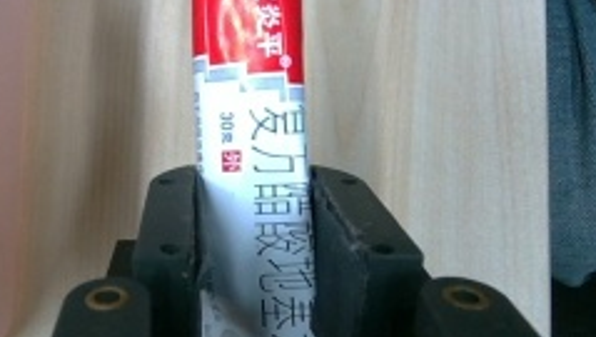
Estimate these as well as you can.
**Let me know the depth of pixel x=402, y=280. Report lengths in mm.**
74 mm.

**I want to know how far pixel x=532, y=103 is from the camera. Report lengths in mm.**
198 mm.

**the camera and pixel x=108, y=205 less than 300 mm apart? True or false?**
True.

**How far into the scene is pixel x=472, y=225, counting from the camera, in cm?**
19.1 cm.

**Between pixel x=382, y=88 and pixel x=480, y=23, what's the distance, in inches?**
1.6 in.

